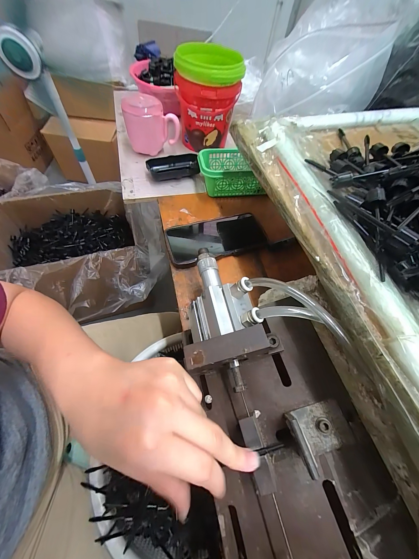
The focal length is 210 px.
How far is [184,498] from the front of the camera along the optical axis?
15.3 cm

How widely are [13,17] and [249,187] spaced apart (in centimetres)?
81.3

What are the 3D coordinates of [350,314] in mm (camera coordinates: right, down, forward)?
(110, 27, 163)

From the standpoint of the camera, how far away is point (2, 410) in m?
0.256

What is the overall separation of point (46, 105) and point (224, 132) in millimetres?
1711

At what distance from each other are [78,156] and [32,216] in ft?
1.208

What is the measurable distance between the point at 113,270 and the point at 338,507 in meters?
0.713

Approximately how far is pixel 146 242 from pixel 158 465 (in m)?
0.802

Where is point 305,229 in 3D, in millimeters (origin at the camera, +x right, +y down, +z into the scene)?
(92, -48, 203)

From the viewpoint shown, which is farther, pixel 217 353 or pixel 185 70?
pixel 185 70

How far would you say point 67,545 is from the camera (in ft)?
0.913

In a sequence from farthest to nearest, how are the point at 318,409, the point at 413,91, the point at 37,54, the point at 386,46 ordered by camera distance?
the point at 37,54 > the point at 413,91 > the point at 386,46 > the point at 318,409

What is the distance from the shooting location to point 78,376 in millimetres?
165

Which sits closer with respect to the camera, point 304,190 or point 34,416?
point 304,190

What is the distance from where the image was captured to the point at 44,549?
0.269 meters

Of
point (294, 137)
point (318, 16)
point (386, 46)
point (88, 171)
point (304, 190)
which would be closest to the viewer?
point (304, 190)

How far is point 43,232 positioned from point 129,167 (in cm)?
52.2

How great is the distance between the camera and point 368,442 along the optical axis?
0.183 metres

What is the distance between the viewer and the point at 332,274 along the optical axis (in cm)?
17.7

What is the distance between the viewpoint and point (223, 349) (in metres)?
0.173

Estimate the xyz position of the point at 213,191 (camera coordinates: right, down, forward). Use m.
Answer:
(0.008, -0.170, 0.407)

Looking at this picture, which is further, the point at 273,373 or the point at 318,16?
the point at 318,16

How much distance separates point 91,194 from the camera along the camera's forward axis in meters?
0.796
